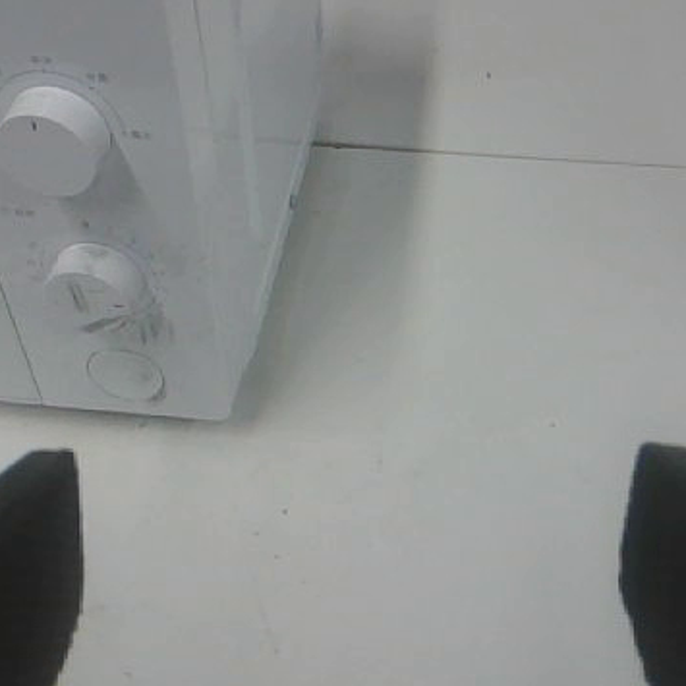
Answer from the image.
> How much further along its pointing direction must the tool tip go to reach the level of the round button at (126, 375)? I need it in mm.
about 295 millimetres
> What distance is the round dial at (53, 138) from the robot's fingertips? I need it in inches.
about 9.6 inches
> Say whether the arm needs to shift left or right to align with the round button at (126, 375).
left
